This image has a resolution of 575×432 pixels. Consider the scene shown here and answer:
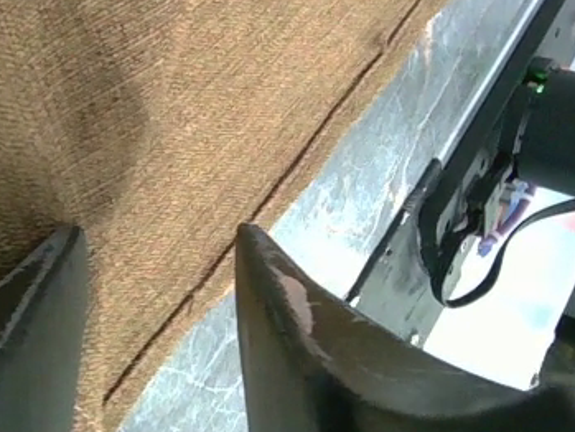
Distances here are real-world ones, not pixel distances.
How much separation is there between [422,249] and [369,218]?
7.4 centimetres

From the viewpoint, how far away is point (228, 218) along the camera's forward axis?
0.637ft

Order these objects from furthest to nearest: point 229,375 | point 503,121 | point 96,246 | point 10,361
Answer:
point 503,121 → point 229,375 → point 96,246 → point 10,361

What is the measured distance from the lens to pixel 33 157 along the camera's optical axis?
125 mm

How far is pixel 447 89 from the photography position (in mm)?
321

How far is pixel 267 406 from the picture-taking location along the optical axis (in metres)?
0.102

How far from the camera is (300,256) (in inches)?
9.95

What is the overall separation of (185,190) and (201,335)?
0.186 ft

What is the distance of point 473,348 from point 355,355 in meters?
0.474

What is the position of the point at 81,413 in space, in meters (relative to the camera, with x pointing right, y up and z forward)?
(-0.044, -0.042, 0.152)

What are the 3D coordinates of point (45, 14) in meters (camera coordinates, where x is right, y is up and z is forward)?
(-0.042, 0.035, 0.115)

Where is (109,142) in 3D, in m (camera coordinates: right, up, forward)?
(-0.037, 0.015, 0.142)

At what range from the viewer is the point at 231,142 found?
7.26 inches

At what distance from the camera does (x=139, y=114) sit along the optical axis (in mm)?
147

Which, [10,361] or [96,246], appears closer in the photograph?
[10,361]

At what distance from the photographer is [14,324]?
8.9 cm

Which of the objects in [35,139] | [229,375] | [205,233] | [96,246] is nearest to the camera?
[35,139]

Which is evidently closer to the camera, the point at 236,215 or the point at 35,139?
the point at 35,139

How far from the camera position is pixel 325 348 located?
0.088 meters

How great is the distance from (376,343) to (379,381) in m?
0.015

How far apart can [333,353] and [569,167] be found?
31.9 cm

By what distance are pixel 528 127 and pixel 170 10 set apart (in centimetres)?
27.7

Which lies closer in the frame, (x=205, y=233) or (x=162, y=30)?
(x=162, y=30)
